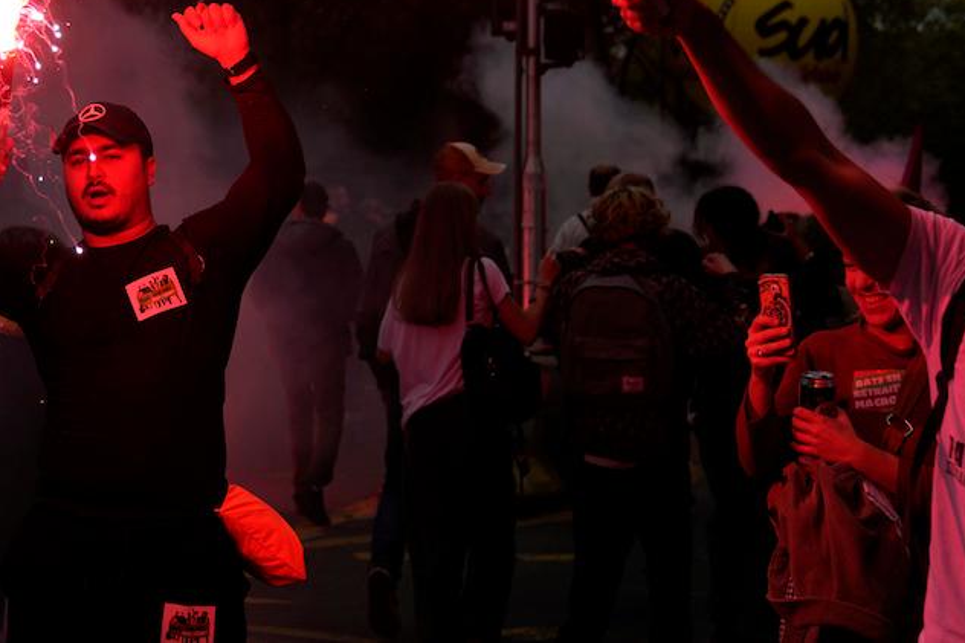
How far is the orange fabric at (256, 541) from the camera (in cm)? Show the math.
Opposite edges: (233, 483), (284, 586)
True span ~ 26.0 cm
Apparent span = sqrt((284 - 233)**2 + (586 - 483)**2) = 115 px
Focal length ~ 1710 px
Depth = focal length * true span / apparent span = 1710 * 26.0 / 115 = 386.6 cm
